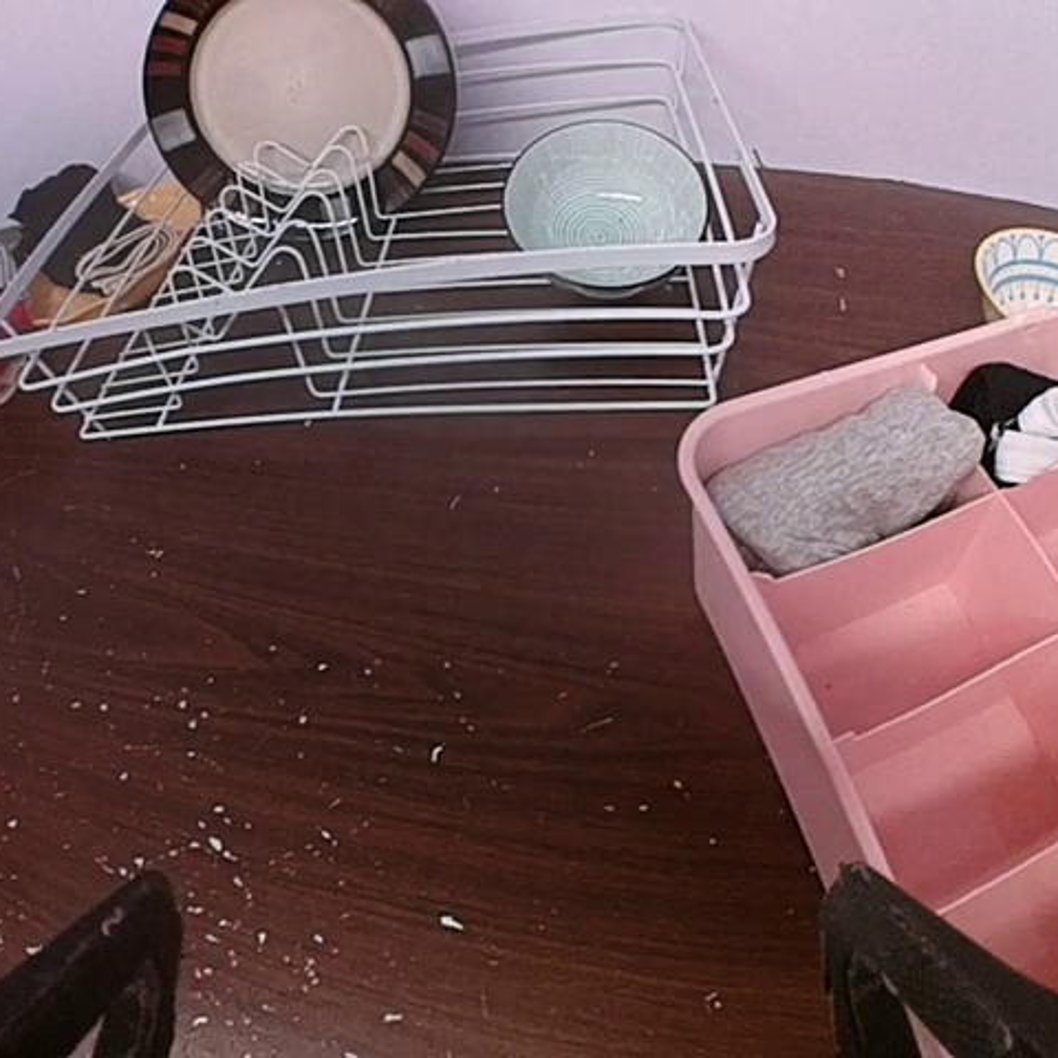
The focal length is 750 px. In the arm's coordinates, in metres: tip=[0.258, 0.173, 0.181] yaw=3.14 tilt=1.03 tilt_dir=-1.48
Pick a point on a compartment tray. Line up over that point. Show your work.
Compartment tray: pixel (768, 662)
Going straight down, the gripper lands at: (582, 962)
Gap right in the picture ≈ 0.065 m
Gap up in the picture ≈ 0.079 m
Picture right, in the arm's axes = (cos(yaw), sin(yaw)) = (cos(3.14), sin(3.14)) = (-1.000, 0.002)
Picture up, in the arm's axes = (-sin(yaw), cos(yaw)) = (-0.002, -1.000)
Move = gap right × picture right + gap up × picture up = 0.065 × (-1.000, 0.002) + 0.079 × (-0.002, -1.000) = (-0.065, -0.079) m
Target = tip + move = (0.258, 0.173) + (-0.065, -0.079) = (0.193, 0.094) m
Distance to move = √((-0.065)² + (-0.079)²) = 0.102 m
Lined up before moving (within 0.02 m)? 0.102 ≥ 0.02, so no
